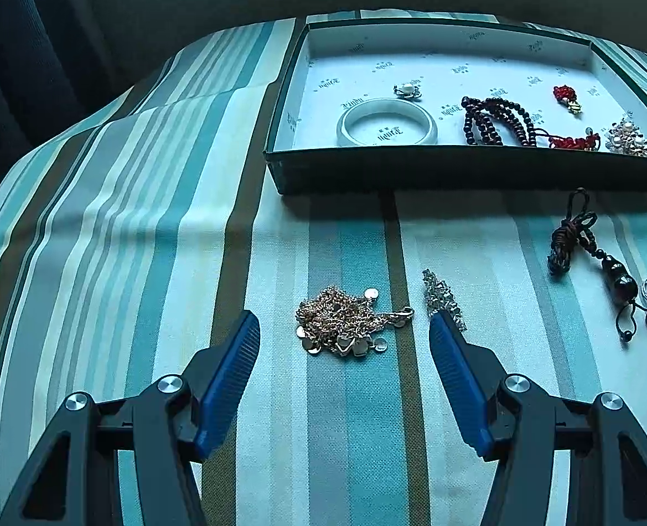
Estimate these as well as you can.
1. Estimate the camera's range to the point at (568, 391).
About 0.122 m
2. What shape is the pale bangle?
It is a round ring with an open middle.
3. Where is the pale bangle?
The pale bangle is in the open box with the dark rim.
4. How far into the scene is the point at (258, 408), counting from the camera?
About 0.143 m
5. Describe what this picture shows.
Two gripper fingers with blue pads reach over a striped cloth where several pieces of jewelry lie, with more jewelry in an open box behind them.
6. How far apart, point to point, are the spot near (443, 293) and the point at (445, 290)?
About 0.002 m
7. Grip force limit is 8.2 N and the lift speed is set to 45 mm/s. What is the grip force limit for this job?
8.2 N
